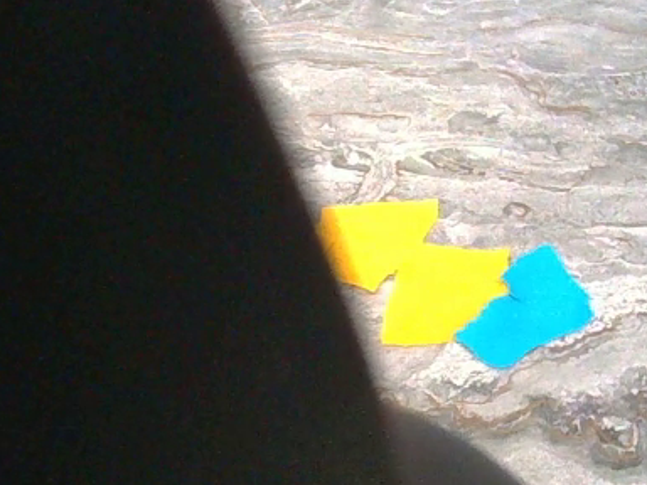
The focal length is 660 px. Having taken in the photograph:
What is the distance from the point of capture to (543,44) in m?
0.472

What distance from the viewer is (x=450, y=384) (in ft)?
1.037

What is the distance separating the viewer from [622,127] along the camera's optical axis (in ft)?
1.357

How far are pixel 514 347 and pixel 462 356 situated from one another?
1.00 inches

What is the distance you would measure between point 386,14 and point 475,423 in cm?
33.6

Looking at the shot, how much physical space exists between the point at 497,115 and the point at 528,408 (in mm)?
203

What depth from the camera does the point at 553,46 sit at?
0.470 m

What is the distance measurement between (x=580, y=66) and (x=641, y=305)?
190 millimetres

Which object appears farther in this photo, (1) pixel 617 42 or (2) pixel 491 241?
(1) pixel 617 42

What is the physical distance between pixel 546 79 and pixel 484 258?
157 mm

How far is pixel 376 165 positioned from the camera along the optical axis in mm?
415

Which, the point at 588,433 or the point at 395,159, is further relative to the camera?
the point at 395,159

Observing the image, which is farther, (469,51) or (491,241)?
(469,51)

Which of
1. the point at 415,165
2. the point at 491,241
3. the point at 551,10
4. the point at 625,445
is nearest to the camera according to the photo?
the point at 625,445

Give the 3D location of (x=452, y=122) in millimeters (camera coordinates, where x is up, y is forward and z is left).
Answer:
(76, 433, -82)

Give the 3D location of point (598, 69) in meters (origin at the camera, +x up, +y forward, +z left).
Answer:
(0.112, 0.449, -0.179)

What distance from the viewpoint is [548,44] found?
1.546 feet

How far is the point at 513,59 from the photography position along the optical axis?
465 mm

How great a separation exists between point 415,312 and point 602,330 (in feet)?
0.297

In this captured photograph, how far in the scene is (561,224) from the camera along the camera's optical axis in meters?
0.370

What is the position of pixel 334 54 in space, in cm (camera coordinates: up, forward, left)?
(13.6, 49.3, -0.7)

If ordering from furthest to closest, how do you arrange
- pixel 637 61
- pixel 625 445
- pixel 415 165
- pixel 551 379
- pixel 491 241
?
pixel 637 61 > pixel 415 165 > pixel 491 241 > pixel 551 379 > pixel 625 445

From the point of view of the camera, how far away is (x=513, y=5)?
0.504 m
